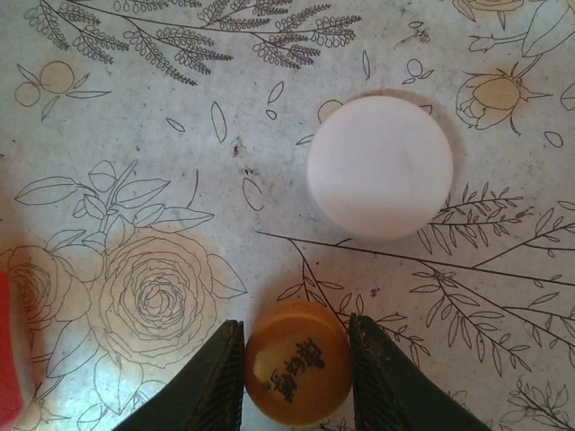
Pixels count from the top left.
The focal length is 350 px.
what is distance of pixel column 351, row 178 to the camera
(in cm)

approximately 9.3 centimeters

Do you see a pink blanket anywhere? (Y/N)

N

